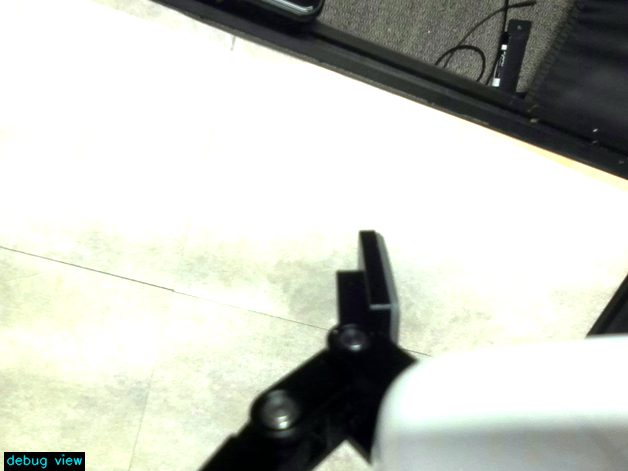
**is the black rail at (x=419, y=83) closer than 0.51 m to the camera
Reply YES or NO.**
YES

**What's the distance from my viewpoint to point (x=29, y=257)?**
Roughly 0.315 m.

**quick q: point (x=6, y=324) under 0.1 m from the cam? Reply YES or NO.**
NO

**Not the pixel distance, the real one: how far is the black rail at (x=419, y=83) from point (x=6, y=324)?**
It comes to 0.313 m.

